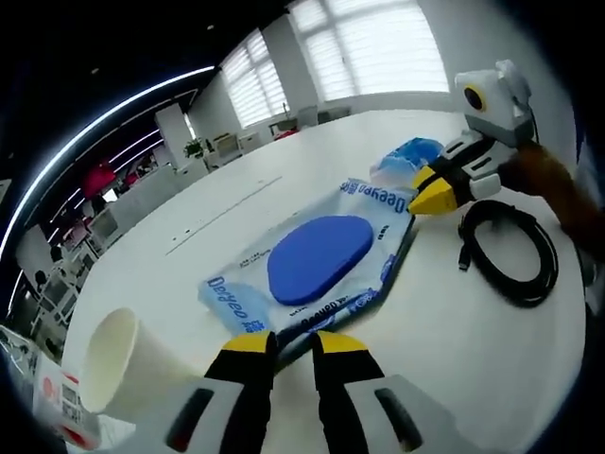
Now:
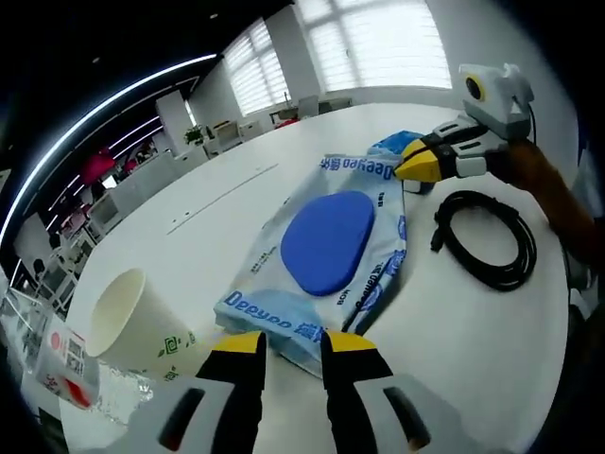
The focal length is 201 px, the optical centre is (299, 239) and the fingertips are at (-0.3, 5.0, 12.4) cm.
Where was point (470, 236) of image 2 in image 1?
[495, 251]
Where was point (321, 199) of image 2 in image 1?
[325, 218]
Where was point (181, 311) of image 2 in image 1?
[181, 348]
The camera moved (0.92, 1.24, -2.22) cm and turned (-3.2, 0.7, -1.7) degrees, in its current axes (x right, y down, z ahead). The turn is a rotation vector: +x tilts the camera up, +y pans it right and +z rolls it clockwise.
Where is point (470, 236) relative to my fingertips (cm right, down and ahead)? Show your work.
Match in image 1: (495, 251)
Lens distortion: too large to triangulate
Depth ~ 14.9 cm
Right of the camera ~ 17.4 cm
Down from the camera ~ -0.2 cm
Offset = (right, down, depth) - fingertips = (17.4, -0.2, 14.9) - (-0.3, 5.0, 12.4) = (17.7, -5.2, 2.5) cm
Would closing now pinch that exact spot? no
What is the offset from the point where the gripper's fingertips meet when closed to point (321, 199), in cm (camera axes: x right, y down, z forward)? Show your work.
Match in image 1: (325, 218)
Lens distortion: small
Without the rotation = (325, 218) rotated by (3.2, -0.7, 1.7) degrees = (323, 207)
Disparity in y = 207 - 199 = 8 px, too small to triangulate
Depth ~ 20.2 cm
Right of the camera = (x - centre x) * depth / focal length = (321 - 299) * 20.2 / 201 = 2.2 cm
Down from the camera = (y - centre y) * depth / focal length = (199 - 239) * 20.2 / 201 = -4.0 cm
Offset = (right, down, depth) - fingertips = (2.2, -4.0, 20.2) - (-0.3, 5.0, 12.4) = (2.5, -9.0, 7.8) cm
Would closing now pinch that exact spot? no
